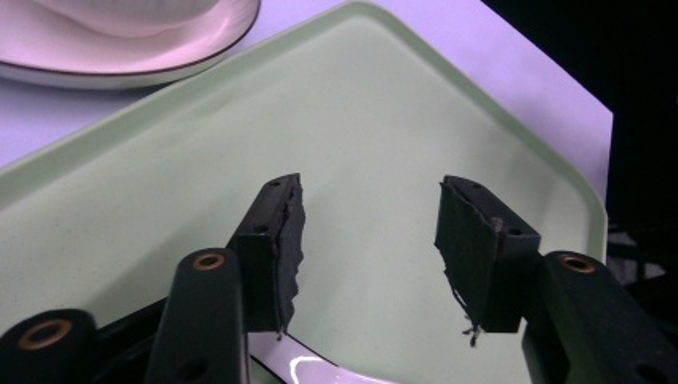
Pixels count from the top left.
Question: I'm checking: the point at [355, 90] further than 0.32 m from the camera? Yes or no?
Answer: No.

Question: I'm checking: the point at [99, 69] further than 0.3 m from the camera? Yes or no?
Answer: No.

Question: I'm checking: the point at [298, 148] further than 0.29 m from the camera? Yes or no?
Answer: No.

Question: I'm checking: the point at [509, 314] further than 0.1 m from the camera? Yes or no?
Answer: No.

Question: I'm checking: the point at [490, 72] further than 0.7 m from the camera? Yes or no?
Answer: No.

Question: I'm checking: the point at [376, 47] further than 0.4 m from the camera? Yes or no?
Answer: No.

